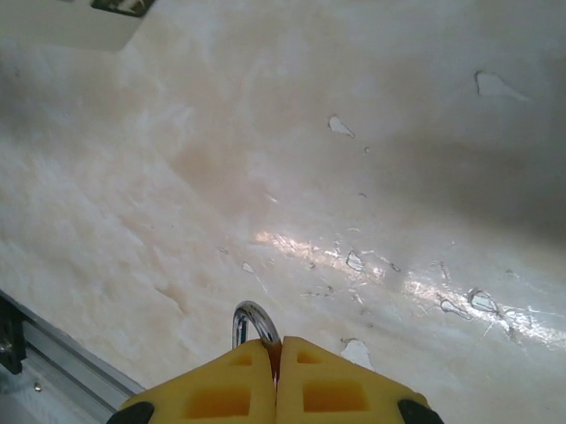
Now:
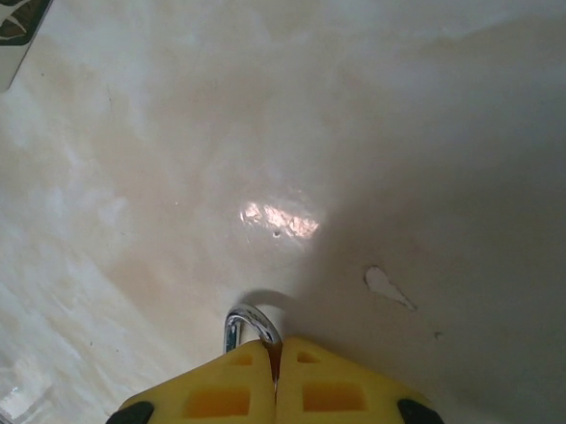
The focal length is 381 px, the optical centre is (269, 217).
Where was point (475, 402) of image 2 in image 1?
[387, 188]
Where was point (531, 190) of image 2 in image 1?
[399, 59]
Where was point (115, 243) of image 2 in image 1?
[181, 140]
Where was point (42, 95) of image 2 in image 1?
[146, 49]
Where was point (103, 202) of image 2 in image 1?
[177, 113]
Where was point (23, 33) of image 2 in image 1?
[143, 10]
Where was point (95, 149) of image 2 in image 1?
[177, 78]
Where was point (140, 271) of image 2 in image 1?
[196, 156]
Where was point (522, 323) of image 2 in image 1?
[403, 131]
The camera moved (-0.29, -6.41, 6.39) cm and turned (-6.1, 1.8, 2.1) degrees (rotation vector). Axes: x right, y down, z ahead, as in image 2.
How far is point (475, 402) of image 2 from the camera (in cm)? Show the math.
Match in image 1: (387, 188)
Lens distortion: small
With the camera's turn undone = (387, 188) rotated by (6.1, -1.8, -2.1) degrees = (374, 143)
Parallax in y = 143 − 402 = -259 px
Pixels from centre = 143 − 217 = -74 px
Depth = (focal length × move down − pixels from centre × move ahead) ÷ parallax = (381 × (-6.41) − (-74) × 6.39) ÷ (-259) = (-2442.21 − (-472.86)) ÷ (-259) = -1969.35 ÷ (-259) = 7.6 cm
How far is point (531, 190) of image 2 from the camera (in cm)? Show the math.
Match in image 1: (399, 59)
Lens distortion: small
With the camera's turn undone = (399, 59) rotated by (6.1, -1.8, -2.1) degrees = (385, 6)
Parallax in y = 6 − 190 = -184 px
Pixels from centre = 6 − 217 = -211 px
Depth = (focal length × move down − pixels from centre × move ahead) ÷ parallax = (381 × (-6.41) − (-211) × 6.39) ÷ (-184) = (-2442.21 − (-1348.29)) ÷ (-184) = -1093.92 ÷ (-184) = 5.9 cm
